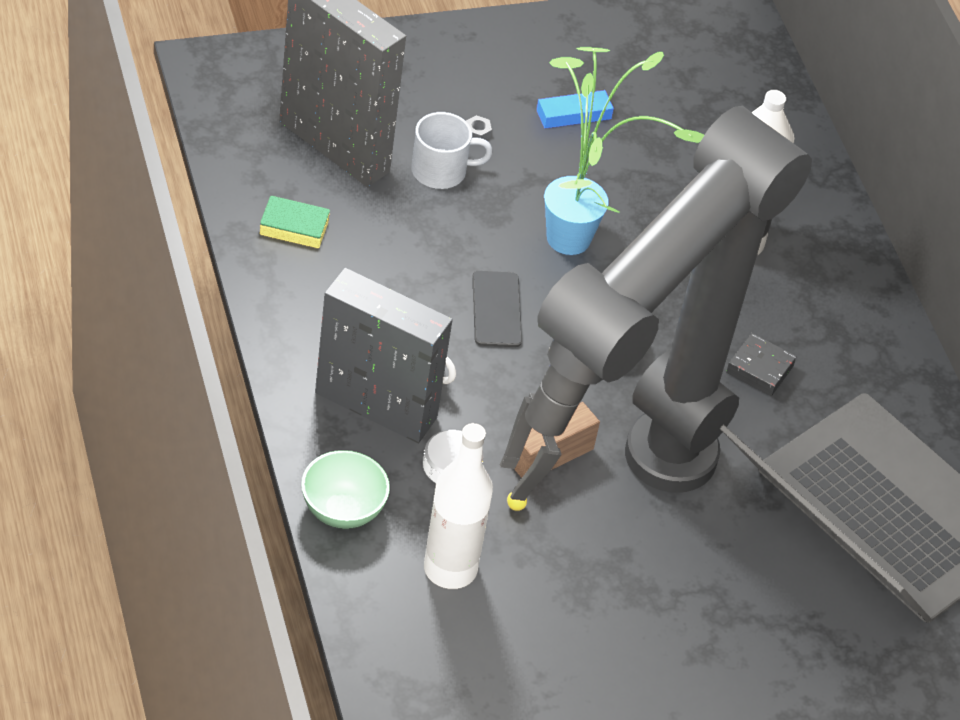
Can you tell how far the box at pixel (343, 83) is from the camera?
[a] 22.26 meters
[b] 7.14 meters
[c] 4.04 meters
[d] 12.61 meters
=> c
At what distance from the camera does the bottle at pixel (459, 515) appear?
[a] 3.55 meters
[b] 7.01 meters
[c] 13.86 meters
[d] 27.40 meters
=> a
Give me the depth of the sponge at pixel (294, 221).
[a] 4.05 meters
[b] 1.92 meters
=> a
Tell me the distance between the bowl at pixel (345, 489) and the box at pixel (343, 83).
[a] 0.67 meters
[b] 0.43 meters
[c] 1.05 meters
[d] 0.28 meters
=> a
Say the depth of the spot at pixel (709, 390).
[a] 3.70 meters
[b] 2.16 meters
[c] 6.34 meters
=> a
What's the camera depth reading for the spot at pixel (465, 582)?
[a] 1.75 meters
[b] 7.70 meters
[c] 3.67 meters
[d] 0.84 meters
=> c
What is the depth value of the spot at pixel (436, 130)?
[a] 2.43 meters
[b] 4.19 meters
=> b
